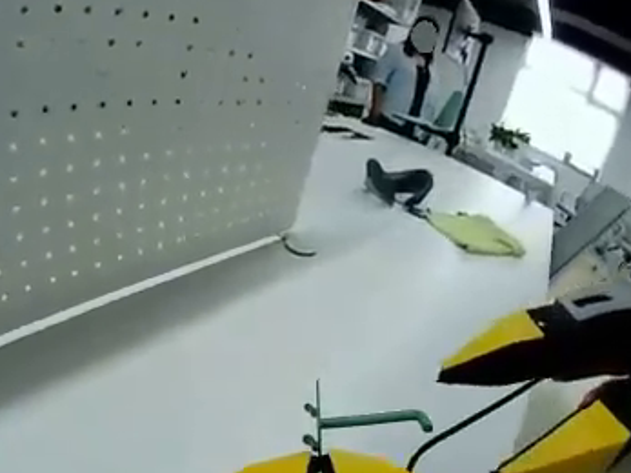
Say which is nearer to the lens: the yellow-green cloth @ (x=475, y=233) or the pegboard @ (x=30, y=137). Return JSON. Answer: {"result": "pegboard"}
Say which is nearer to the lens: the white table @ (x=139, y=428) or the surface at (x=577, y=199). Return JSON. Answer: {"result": "white table @ (x=139, y=428)"}
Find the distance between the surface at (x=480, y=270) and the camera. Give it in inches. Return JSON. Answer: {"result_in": 27.4}
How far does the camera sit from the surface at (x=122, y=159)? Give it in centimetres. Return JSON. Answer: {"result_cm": 30.8}
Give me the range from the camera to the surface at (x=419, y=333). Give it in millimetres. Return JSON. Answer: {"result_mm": 459}
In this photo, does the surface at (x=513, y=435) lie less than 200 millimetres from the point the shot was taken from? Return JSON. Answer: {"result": false}
